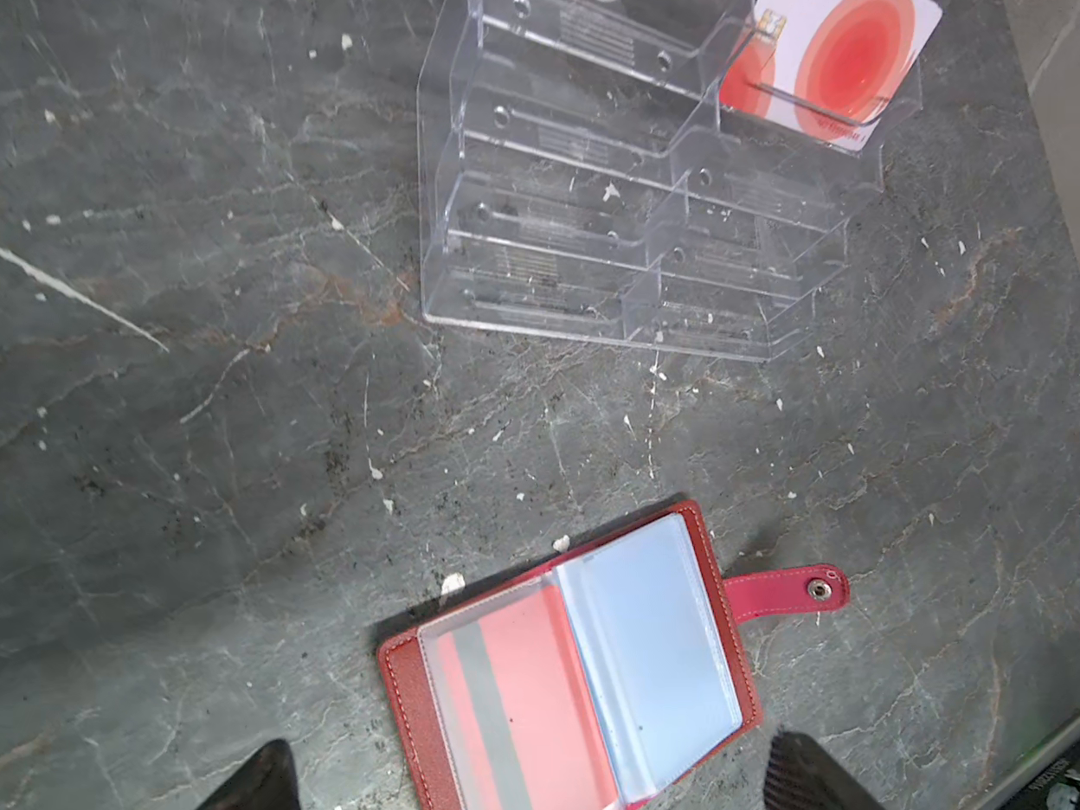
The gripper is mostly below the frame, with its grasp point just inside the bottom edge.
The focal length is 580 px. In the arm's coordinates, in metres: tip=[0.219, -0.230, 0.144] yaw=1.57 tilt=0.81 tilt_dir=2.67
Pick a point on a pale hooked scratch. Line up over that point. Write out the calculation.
Pale hooked scratch: at (40, 275)
Spot straight below the gripper: (375, 685)
Offset right in the picture ≈ -0.113 m
Offset up in the picture ≈ 0.123 m
Picture right, in the arm's axes = (cos(yaw), sin(yaw)) = (cos(1.57), sin(1.57)) = (0.001, 1.000)
Picture up, in the arm's axes = (-sin(yaw), cos(yaw)) = (-1.000, 0.001)
Move = offset right × picture right + offset up × picture up = -0.113 × (0.001, 1.000) + 0.123 × (-1.000, 0.001) = (-0.123, -0.113) m
New position = tip + move = (0.219, -0.230) + (-0.123, -0.113) = (0.096, -0.343) m
Length of the move = √((-0.123)² + (-0.113)²) = 0.167 m
Lined up before the move (within 0.02 m)? 0.167 ≥ 0.02, so no
